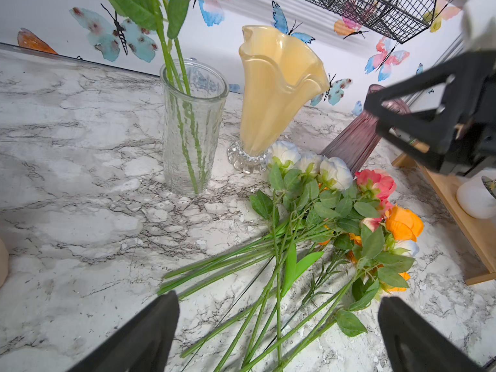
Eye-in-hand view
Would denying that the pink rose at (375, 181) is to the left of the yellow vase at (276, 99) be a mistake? no
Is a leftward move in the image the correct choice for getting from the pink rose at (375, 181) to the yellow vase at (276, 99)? yes
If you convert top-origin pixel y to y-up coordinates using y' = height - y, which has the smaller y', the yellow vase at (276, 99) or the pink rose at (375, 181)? the pink rose
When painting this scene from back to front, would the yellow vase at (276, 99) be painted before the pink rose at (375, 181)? no
